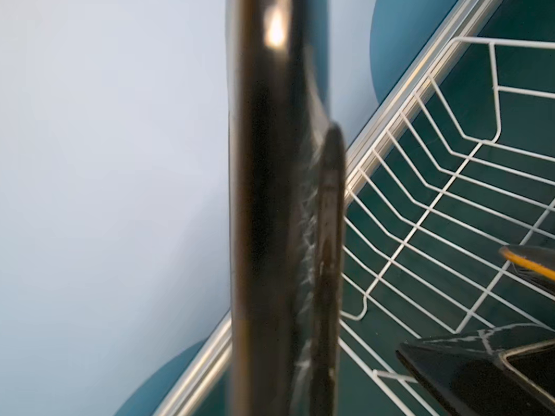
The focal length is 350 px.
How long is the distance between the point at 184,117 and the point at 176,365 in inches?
11.82

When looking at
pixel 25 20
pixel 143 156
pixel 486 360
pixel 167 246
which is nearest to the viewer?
pixel 486 360

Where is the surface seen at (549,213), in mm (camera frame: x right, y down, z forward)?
(273, 6, 336)

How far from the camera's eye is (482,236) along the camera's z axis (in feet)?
1.19

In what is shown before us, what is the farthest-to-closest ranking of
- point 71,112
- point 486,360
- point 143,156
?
1. point 143,156
2. point 71,112
3. point 486,360

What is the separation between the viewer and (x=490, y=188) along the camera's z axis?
1.246ft

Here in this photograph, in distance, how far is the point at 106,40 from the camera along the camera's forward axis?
30.2 cm

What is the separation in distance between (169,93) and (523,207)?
0.37 metres

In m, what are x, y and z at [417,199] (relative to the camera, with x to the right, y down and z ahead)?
(0.178, -0.008, 0.433)

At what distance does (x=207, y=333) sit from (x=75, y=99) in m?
0.30

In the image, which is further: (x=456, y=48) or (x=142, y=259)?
(x=456, y=48)

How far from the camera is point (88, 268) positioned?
0.36 meters

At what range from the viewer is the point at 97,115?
1.040 ft

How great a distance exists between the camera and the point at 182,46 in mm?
333

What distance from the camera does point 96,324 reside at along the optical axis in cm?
38.4

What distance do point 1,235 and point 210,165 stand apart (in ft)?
0.63

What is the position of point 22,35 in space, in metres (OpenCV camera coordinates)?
(-0.185, -0.117, 0.276)

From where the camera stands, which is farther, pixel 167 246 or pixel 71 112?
pixel 167 246

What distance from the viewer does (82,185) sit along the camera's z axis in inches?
13.00

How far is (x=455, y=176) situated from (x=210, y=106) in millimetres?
293

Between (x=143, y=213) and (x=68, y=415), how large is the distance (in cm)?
24.6

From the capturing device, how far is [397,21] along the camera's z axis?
0.45m
